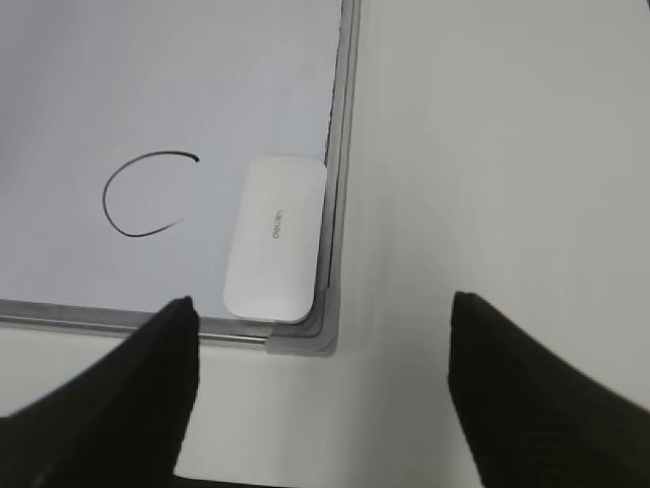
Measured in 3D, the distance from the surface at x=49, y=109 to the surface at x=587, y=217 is 46.0 centimeters.
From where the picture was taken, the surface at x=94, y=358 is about 34.1 centimeters away.
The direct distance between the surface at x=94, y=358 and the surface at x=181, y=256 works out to 8.8 centimeters.
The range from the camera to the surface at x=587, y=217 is 39.1 centimeters.
